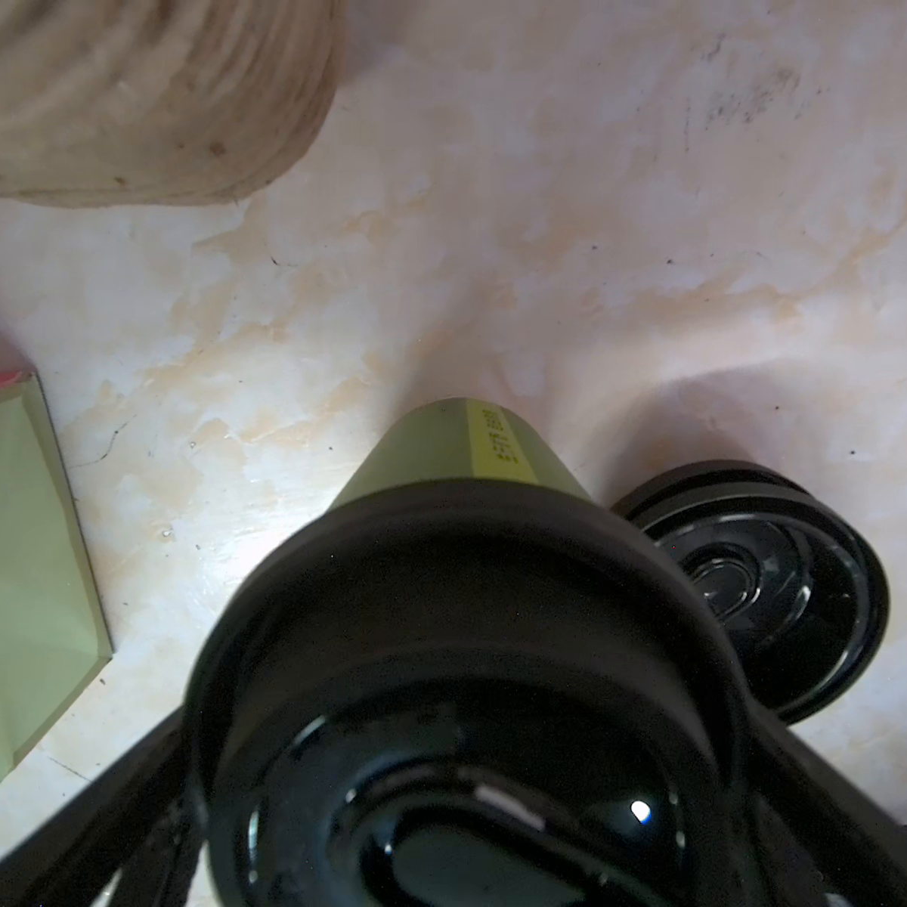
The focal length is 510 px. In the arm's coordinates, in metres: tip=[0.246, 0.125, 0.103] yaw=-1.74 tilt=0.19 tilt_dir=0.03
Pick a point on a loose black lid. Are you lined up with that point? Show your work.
Loose black lid: at (771, 580)
Going straight down, the gripper lands at: (465, 499)
Offset right in the picture ≈ 0.105 m
Offset up in the picture ≈ -0.020 m
Picture right, in the arm's axes = (cos(yaw), sin(yaw)) = (cos(-1.74), sin(-1.74)) = (-0.168, -0.986)
Picture up, in the arm's axes = (-sin(yaw), cos(yaw)) = (0.986, -0.168)
Move = offset right × picture right + offset up × picture up = 0.105 × (-0.168, -0.986) + (-0.020) × (0.986, -0.168) = (-0.037, -0.100) m
Target = tip + move = (0.246, 0.125) + (-0.037, -0.100) = (0.209, 0.025) m
Length of the move = √((-0.037)² + (-0.100)²) = 0.107 m
Lined up (within 0.02 m)? 0.107 ≥ 0.02, so no
